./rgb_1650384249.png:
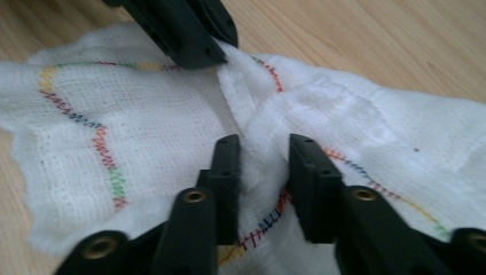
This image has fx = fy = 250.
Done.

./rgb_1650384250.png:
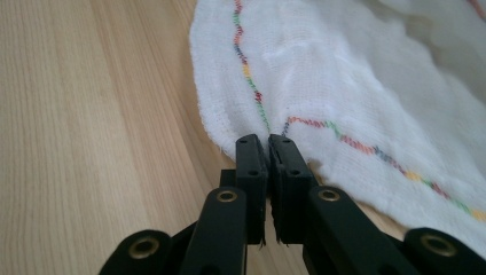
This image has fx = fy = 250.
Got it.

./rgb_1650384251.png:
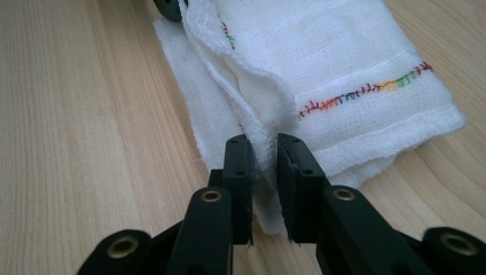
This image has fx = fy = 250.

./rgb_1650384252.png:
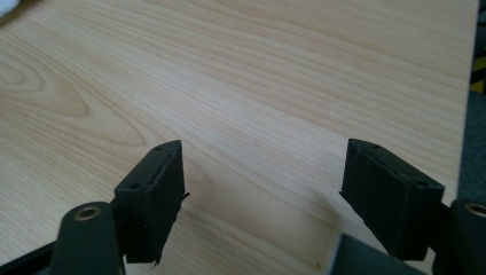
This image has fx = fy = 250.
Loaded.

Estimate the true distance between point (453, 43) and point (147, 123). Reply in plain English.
21.1 cm
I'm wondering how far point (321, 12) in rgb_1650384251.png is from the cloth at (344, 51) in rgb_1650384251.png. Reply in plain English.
My estimate is 2.9 cm.
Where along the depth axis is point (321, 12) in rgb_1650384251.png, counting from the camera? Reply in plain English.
That's 13.6 cm.
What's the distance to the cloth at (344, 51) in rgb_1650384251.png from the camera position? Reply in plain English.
Looks like 12.4 cm.
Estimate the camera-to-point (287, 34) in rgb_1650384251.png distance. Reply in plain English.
The depth is 13.5 cm.
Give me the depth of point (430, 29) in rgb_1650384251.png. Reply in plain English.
Close to 18.1 cm.
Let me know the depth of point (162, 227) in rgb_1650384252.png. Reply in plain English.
That's 7.2 cm.
